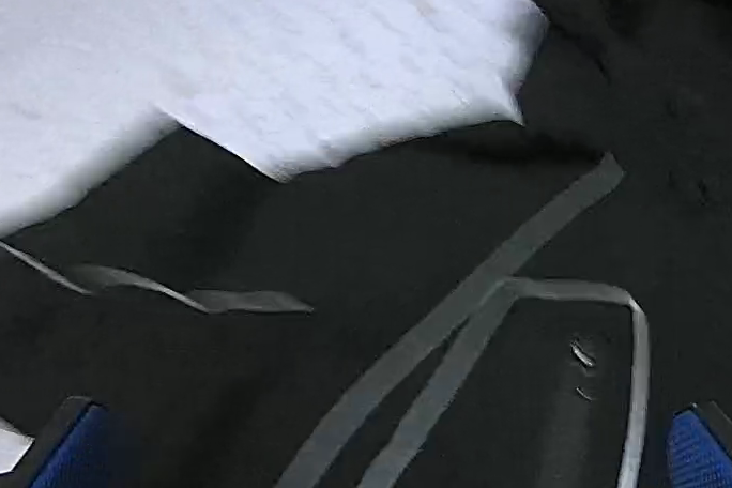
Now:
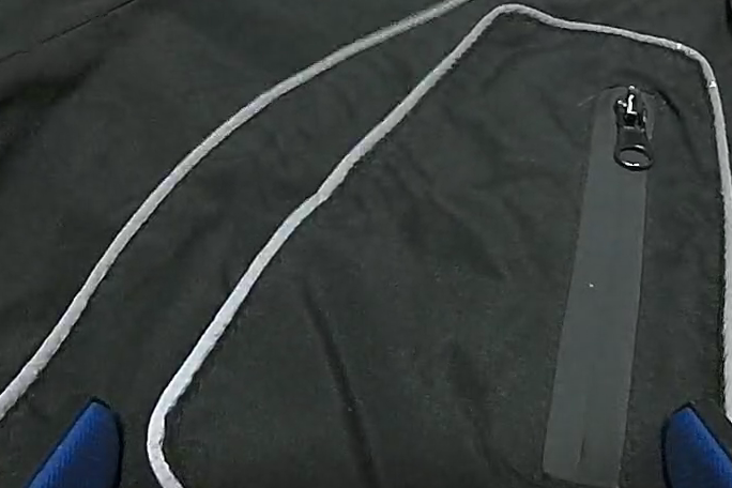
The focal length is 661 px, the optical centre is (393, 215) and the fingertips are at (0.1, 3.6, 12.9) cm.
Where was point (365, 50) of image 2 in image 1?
[420, 346]
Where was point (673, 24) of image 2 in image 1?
[628, 259]
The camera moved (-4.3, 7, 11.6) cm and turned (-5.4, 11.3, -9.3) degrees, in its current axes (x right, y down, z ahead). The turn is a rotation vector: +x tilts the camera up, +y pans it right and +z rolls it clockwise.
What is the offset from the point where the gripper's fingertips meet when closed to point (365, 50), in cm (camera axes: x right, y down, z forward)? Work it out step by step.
Same point in image 1: (420, 346)
Lens distortion: small
Corrected for the turn = (420, 346) rotated by (5.4, -11.3, 9.3) degrees = (273, 276)
Shift in y = 276 − 50 = 226 px
Pixels from centre = 276 − 215 = 61 px
Depth = (focal length × move down − pixels from centre × move ahead) ÷ shift = (661 × 7 − 61 × 11.6) ÷ 226 = (4627 − 707.6) ÷ 226 = 3919.4 ÷ 226 = 17.3 cm
Right of the camera = (x − centre x) × depth ÷ focal length = (365 − 393) × 17.3 ÷ 661 = -0.7 cm
Down from the camera = (y − centre y) × depth ÷ focal length = (50 − 215) × 17.3 ÷ 661 = -4.3 cm
Offset = (right, down, depth) − fingertips = (-0.7, -4.3, 17.3) − (0.1, 3.6, 12.9) = (-0.8, -7.9, 4.4) cm
Between the fingers? no
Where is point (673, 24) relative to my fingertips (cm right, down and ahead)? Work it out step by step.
Same point in image 1: (628, 259)
Lens distortion: too large to triangulate
Estimated depth ≈ 19.2 cm
Right of the camera ≈ 9.0 cm
Down from the camera ≈ -6.1 cm
Offset = (right, down, depth) − fingertips = (9.0, -6.1, 19.2) − (0.1, 3.6, 12.9) = (8.9, -9.7, 6.3) cm
Between the fingers? no
